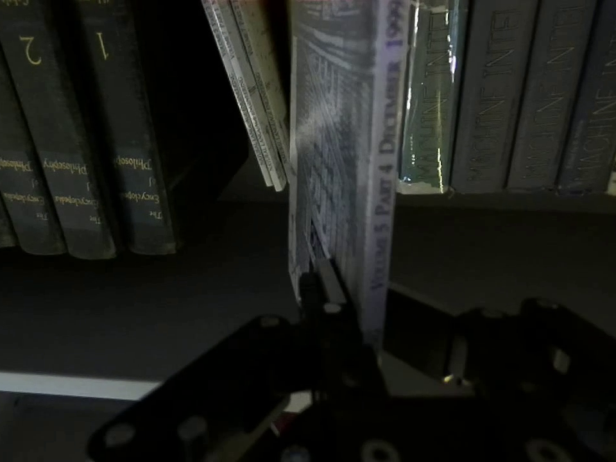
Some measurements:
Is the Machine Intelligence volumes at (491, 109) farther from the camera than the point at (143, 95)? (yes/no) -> yes
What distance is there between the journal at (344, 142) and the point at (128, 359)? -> 0.299 m
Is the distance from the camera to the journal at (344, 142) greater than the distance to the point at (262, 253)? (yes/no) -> no
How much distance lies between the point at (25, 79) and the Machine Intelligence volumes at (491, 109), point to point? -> 0.332 m
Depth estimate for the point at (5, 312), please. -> 0.387 m
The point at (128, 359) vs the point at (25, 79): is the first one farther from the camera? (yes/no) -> yes
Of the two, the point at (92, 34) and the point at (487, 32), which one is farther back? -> the point at (487, 32)
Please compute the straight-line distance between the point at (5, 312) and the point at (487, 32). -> 0.466 m
